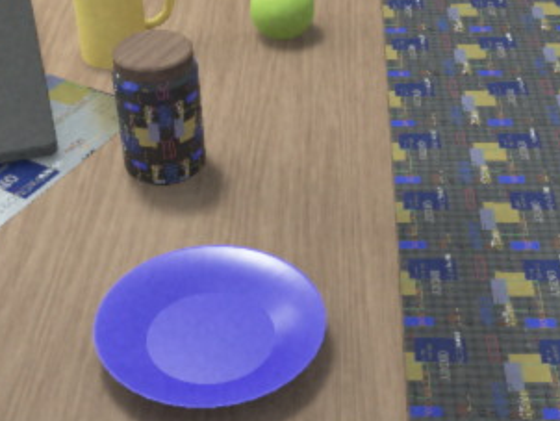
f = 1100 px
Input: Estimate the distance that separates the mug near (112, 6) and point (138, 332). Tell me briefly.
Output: Looks like 407 millimetres.
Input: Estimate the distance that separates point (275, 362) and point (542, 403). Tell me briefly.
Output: Looks like 1291 millimetres.
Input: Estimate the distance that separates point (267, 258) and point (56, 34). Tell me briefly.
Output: Looks like 471 millimetres.
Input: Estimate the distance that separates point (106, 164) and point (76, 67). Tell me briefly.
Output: Looks like 182 millimetres.
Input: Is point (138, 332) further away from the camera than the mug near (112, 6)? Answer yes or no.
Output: no
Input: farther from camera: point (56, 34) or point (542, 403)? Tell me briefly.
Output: Point (542, 403), I'd say.
